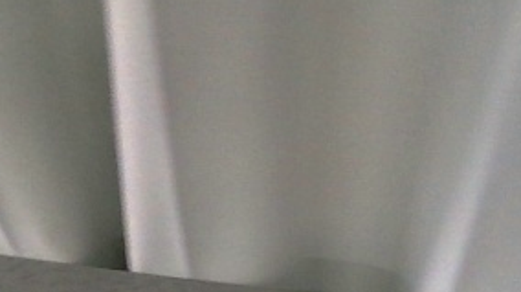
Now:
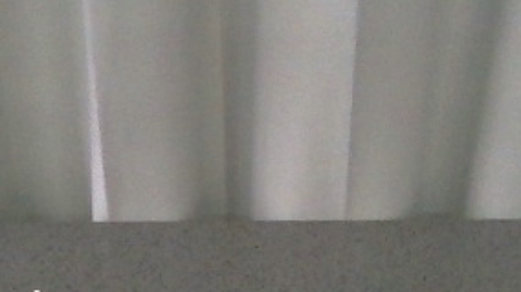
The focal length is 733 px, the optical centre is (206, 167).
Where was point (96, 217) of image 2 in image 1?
out of view
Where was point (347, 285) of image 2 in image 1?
out of view
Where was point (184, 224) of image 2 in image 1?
out of view
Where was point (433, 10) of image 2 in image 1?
out of view
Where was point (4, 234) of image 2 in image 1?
out of view
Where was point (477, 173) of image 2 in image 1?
out of view
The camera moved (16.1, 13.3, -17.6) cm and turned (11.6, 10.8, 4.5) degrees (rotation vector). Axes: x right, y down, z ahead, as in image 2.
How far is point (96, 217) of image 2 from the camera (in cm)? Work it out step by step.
Same point in image 1: out of view, so can't triangulate
Depth ≈ 65.0 cm
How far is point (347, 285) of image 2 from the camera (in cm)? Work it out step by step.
Same point in image 1: out of view, so can't triangulate
Depth ≈ 56.2 cm
